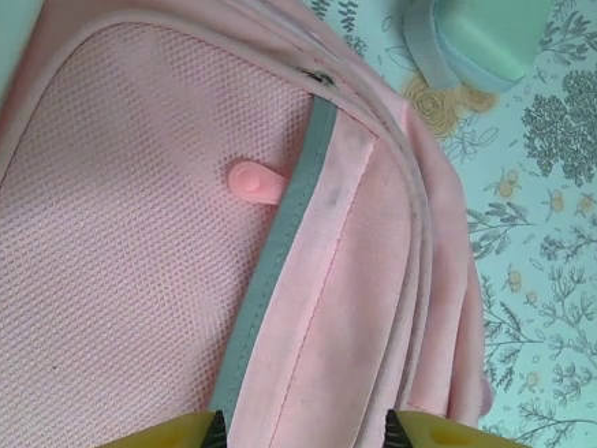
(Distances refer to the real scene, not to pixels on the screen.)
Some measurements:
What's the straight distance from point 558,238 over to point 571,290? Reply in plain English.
Close to 4 cm.
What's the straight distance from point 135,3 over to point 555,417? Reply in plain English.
Close to 36 cm.
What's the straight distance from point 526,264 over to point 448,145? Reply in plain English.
Close to 10 cm.
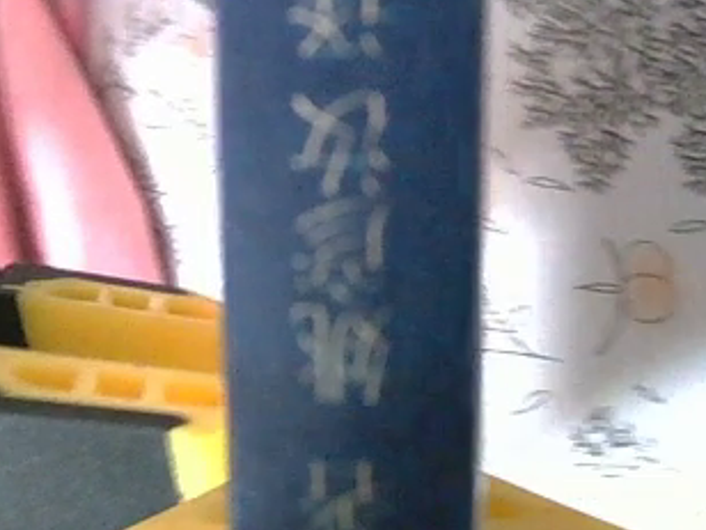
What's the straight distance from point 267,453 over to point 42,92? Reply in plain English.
Close to 28 cm.
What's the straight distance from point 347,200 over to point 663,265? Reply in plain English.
Close to 13 cm.
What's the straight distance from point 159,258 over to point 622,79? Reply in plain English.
Close to 18 cm.
